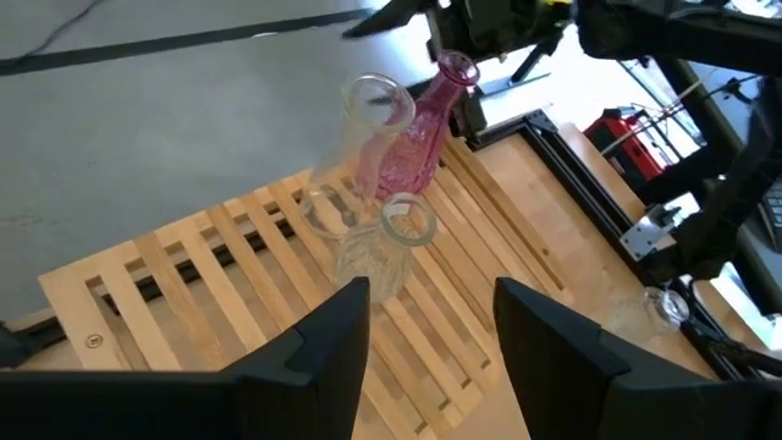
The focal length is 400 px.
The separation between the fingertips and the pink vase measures 10.1 inches.
